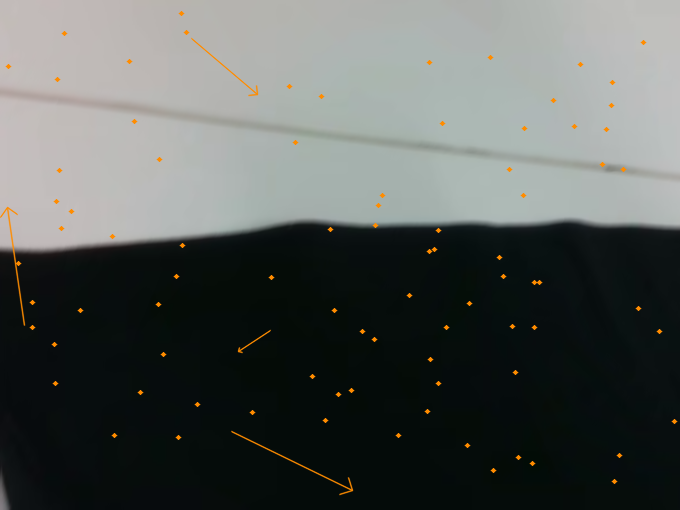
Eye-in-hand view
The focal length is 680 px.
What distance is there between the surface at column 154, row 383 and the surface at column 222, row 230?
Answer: 0.066 meters
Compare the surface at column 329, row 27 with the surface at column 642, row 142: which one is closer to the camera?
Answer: the surface at column 329, row 27
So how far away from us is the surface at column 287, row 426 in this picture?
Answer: 0.216 meters
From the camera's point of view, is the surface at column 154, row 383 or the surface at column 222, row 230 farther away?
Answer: the surface at column 222, row 230
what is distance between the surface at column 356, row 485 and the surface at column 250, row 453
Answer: 0.035 meters
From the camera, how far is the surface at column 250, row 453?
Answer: 0.205 meters
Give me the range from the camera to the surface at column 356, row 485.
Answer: 0.214 meters
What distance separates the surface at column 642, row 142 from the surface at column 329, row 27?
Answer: 0.221 meters
